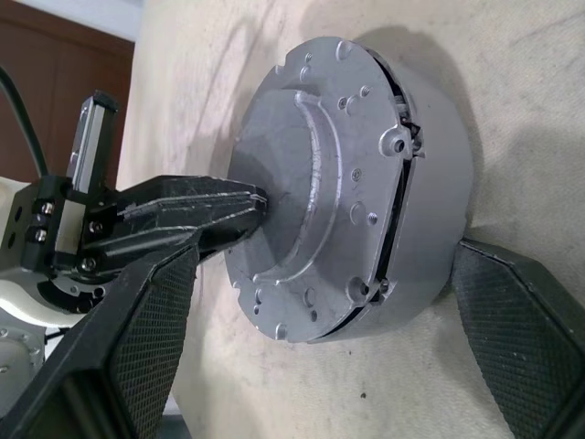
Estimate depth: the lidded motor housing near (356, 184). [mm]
96 mm

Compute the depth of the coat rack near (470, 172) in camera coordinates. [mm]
no coat rack visible

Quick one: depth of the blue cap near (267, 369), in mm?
can't see any blue cap

